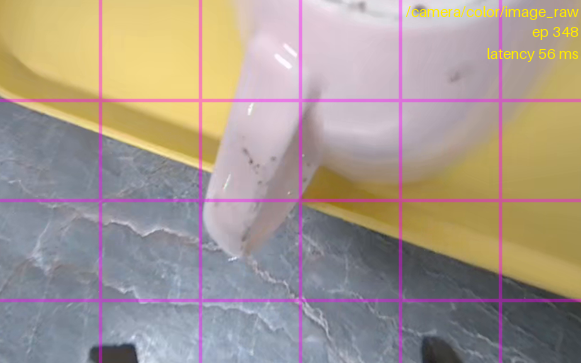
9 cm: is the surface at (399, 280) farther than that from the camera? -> yes
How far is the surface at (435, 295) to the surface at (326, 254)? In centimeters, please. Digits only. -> 3.7
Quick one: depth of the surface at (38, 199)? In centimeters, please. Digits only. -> 19.1
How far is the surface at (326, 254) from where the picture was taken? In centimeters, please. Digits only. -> 17.2
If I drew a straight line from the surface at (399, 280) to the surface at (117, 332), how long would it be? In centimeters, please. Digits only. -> 10.2
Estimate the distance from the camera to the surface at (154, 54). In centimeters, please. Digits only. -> 18.0
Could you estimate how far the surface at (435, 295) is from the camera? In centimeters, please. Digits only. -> 16.5
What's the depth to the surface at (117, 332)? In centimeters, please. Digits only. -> 18.3
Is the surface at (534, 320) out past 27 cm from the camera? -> no
